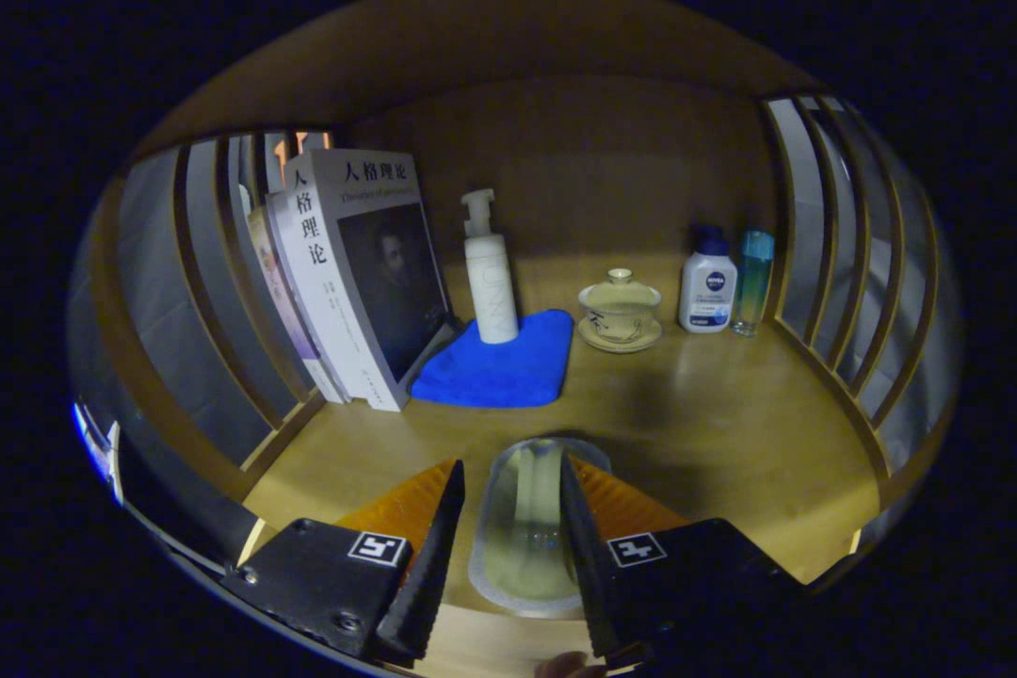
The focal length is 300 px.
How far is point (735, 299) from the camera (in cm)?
27.4
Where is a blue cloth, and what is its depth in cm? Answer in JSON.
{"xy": [483, 375], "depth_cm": 25.2}
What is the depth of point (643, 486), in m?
0.151
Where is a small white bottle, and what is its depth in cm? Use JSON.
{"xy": [709, 269], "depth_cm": 25.3}
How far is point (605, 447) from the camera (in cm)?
18.7
